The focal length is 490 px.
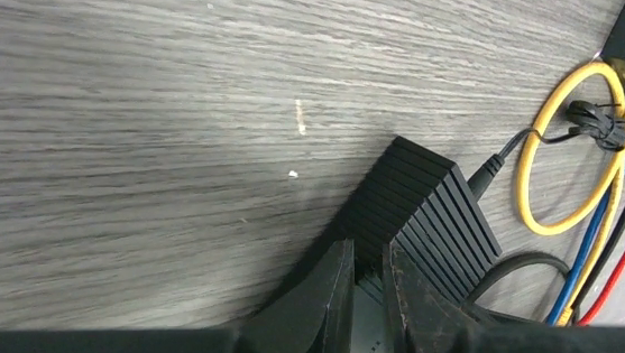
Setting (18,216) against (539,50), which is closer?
(18,216)

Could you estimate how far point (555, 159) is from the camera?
0.254 metres

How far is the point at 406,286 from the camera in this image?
0.331 ft

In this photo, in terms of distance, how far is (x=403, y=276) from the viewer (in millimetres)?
108

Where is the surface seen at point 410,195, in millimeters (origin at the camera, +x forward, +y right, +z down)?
(156, 32, 6)

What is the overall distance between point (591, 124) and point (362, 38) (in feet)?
0.515

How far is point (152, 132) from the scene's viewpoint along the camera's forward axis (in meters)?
0.122

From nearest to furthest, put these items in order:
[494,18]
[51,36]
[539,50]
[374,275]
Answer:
[51,36] → [374,275] → [494,18] → [539,50]

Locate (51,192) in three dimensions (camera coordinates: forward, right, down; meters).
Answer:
(0.114, -0.057, 0.004)

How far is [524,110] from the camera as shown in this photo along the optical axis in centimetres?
21.7

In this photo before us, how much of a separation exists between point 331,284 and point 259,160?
51mm

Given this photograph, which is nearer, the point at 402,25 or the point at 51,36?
the point at 51,36

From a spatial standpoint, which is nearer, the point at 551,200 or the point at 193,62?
the point at 193,62

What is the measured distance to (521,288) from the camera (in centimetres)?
28.9

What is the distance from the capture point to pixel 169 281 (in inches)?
5.50

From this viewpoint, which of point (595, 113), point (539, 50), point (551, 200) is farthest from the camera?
point (551, 200)

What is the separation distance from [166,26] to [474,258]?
13.1 cm

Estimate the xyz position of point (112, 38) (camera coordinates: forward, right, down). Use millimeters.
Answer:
(110, -42, -29)

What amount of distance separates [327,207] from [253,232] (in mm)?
28

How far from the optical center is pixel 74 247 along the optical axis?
121 mm

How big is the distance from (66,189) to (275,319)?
0.199 ft

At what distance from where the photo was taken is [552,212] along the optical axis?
27.6 cm
